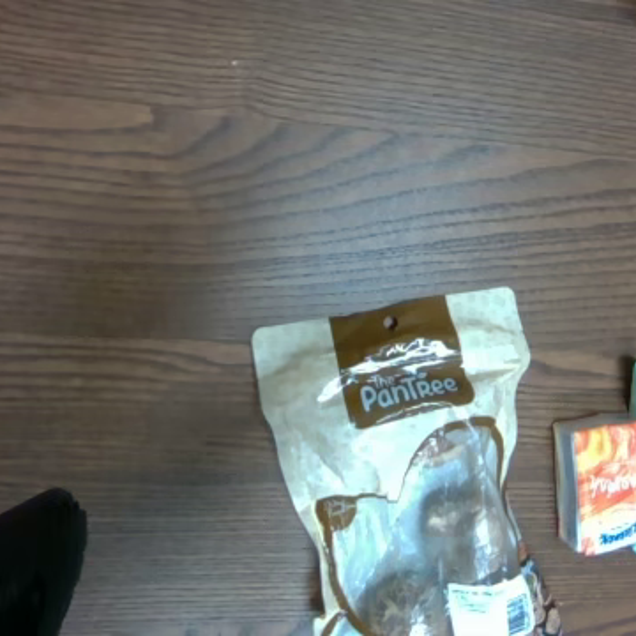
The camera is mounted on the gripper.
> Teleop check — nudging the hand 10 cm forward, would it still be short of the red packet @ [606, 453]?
Yes
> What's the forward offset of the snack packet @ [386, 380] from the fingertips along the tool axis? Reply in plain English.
Moving straight along its axis, the tool tip reaches the level of the snack packet @ [386, 380] after 0.192 m.
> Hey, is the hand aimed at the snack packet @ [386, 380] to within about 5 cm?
No
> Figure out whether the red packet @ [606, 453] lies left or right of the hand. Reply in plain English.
To center on the red packet @ [606, 453], the arm must translate right.
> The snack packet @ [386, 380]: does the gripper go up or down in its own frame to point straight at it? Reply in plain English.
For pointing at the snack packet @ [386, 380], the required vertical shift in gripper coordinates is down.
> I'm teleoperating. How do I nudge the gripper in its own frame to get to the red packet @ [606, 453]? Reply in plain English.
The hand-frame displacement from the fingertips to the red packet @ [606, 453] is 0.133 m to the right, 0.144 m down and 0.194 m forward.
